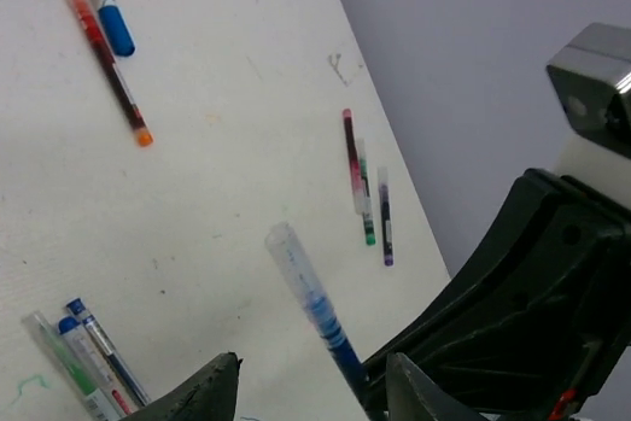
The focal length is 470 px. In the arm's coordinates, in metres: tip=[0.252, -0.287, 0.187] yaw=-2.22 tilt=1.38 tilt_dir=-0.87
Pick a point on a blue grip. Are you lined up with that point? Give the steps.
Blue grip: pixel (110, 17)
Spot straight below the gripper: (74, 418)
Gap right in the image ~ -0.045 m (measured parallel to the ground, though from here the point appears right of the landing spot)
Gap up in the image ~ 0.269 m
Image right, in the arm's axes = (cos(yaw), sin(yaw)) = (cos(-2.22), sin(-2.22)) = (-0.605, -0.797)
Image up, in the arm's axes = (-sin(yaw), cos(yaw)) = (0.797, -0.605)
Move = gap right * image right + gap up * image up = -0.045 * (-0.605, -0.797) + 0.269 * (0.797, -0.605) = (0.242, -0.127) m
New position = tip + move = (0.252, -0.287) + (0.242, -0.127) = (0.494, -0.414) m
Distance to move = sqrt(0.242**2 + (-0.127)**2) = 0.273 m
Lined up (within 0.02 m)? 0.273 >= 0.02, so no
